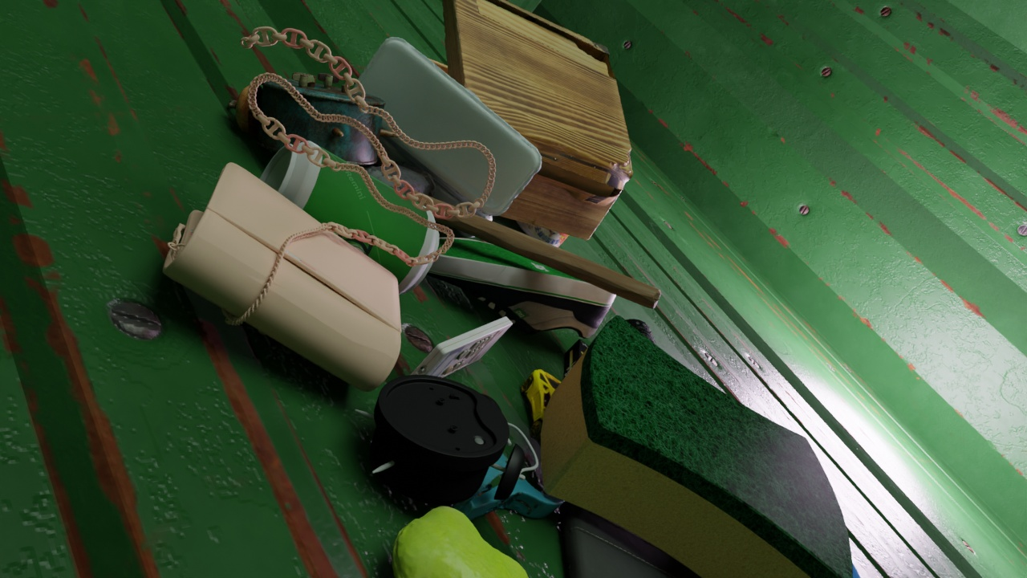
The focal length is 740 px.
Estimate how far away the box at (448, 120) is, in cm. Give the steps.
Edges: (364, 68), (515, 198)
Actual size across the view ≈ 21.9 cm
Size in the image = √((515 − 364)² + (198 − 68)²) = 199 px
Depth = focal length × actual size / size in the image = 740 × 21.9 / 199 = 81.4 cm
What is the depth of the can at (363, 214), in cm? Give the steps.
Edges: (280, 149), (429, 270)
Actual size across the view ≈ 15.8 cm
Size in the image = √((429 − 280)² + (270 − 149)²) = 192 px
Depth = focal length × actual size / size in the image = 740 × 15.8 / 192 = 60.9 cm
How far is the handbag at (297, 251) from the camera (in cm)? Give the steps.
Edges: (241, 39), (496, 179)
Actual size across the view ≈ 19.0 cm
Size in the image = √((496 − 241)² + (179 − 39)²) = 291 px
Depth = focal length × actual size / size in the image = 740 × 19.0 / 291 = 48.3 cm
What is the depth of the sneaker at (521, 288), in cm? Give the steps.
Edges: (440, 258), (601, 324)
Actual size across the view ≈ 18.3 cm
Size in the image = √((601 − 440)² + (324 − 258)²) = 174 px
Depth = focal length × actual size / size in the image = 740 × 18.3 / 174 = 77.8 cm
